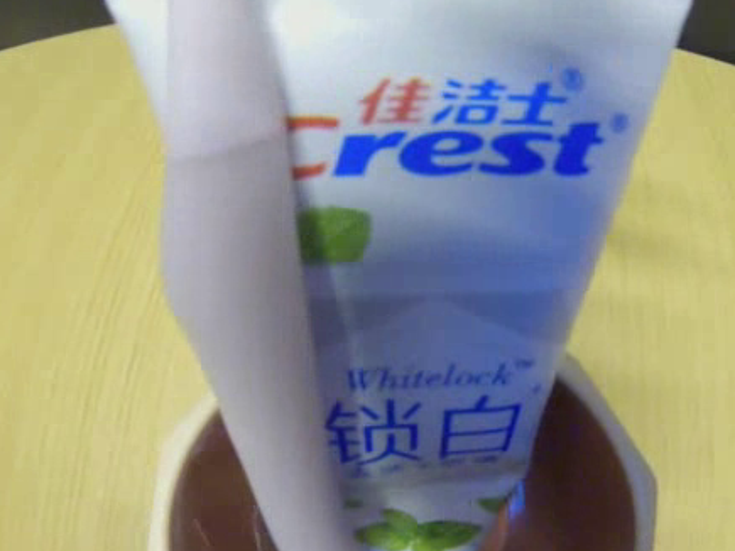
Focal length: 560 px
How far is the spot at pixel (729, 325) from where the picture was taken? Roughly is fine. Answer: 21 cm
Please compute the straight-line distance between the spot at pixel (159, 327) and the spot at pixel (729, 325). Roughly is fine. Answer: 25 cm
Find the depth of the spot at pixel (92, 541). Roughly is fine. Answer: 18 cm
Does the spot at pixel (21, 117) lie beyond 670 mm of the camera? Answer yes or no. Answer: No
